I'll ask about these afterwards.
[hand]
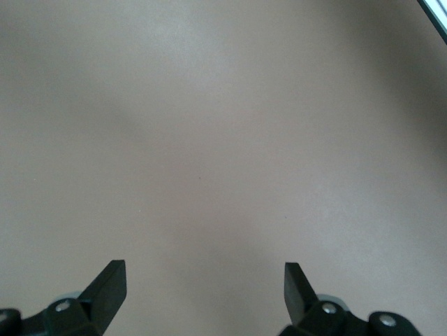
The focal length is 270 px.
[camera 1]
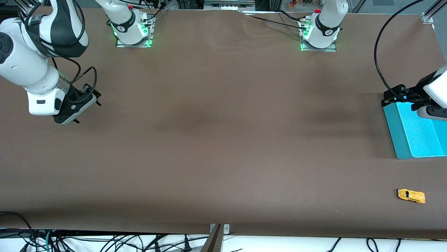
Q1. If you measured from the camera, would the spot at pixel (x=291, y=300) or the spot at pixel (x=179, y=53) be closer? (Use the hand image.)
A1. the spot at pixel (x=291, y=300)

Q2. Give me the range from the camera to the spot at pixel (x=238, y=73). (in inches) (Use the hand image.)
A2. 16.3 inches

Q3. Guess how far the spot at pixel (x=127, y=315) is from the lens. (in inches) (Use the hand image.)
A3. 18.0 inches

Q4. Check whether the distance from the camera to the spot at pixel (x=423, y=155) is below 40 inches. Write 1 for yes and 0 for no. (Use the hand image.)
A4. 1

